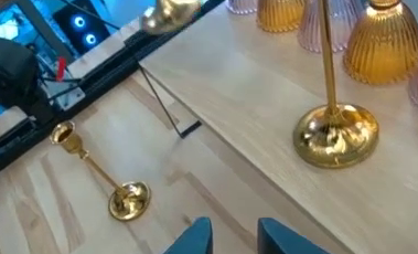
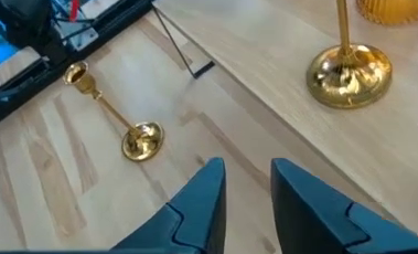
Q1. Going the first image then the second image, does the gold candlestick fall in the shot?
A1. No

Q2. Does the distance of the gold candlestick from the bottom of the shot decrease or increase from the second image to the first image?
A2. Decrease

